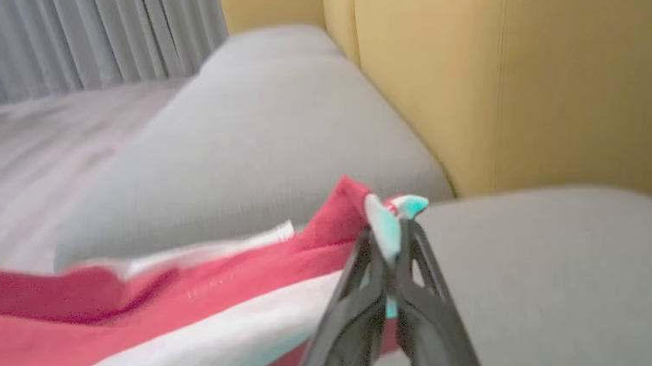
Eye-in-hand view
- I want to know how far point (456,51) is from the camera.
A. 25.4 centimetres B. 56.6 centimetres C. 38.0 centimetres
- B. 56.6 centimetres
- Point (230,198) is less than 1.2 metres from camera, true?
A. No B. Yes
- B. Yes
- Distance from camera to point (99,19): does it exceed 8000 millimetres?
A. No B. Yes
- A. No
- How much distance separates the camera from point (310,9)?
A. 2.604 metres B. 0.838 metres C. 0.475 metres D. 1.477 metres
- A. 2.604 metres
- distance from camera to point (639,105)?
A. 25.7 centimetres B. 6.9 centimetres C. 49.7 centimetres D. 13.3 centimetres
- C. 49.7 centimetres
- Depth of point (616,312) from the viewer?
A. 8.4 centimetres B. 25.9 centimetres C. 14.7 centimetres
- B. 25.9 centimetres
